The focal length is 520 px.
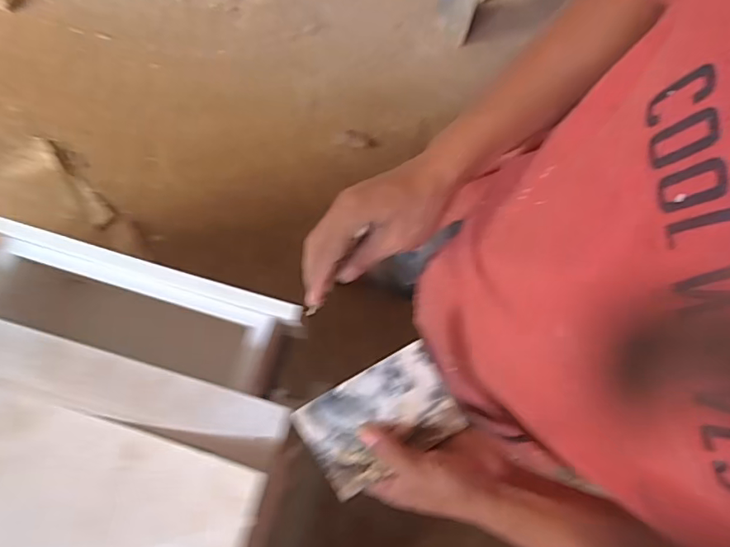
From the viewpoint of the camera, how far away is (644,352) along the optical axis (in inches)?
11.11

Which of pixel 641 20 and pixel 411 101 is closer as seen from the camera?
pixel 641 20

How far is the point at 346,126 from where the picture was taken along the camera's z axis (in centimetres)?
155.5

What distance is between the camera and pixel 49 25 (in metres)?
1.618

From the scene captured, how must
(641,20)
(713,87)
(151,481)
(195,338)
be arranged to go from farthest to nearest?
(195,338)
(151,481)
(641,20)
(713,87)

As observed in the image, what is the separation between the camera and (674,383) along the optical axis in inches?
10.24

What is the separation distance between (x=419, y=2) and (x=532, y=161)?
1.453 metres

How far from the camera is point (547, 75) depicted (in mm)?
418

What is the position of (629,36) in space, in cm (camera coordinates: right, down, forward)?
(19.5, -17.5, 38.8)

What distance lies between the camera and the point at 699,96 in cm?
23.3

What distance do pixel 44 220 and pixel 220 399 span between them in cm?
122.8

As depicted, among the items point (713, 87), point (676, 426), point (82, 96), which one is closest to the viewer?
point (713, 87)

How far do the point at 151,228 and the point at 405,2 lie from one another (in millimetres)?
1064

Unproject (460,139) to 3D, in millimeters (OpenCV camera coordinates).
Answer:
(75, -105, 412)

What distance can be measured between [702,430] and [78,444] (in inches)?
20.44

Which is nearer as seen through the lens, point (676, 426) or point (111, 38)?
point (676, 426)

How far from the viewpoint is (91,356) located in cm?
52.2

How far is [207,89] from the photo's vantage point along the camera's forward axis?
155.4 centimetres

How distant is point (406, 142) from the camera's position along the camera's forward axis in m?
1.588

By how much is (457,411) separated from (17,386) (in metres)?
0.432

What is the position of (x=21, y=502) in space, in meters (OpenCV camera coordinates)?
(-0.332, 0.221, 0.493)

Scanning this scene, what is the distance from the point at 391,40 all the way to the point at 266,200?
0.660 metres

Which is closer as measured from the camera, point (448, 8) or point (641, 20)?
point (641, 20)
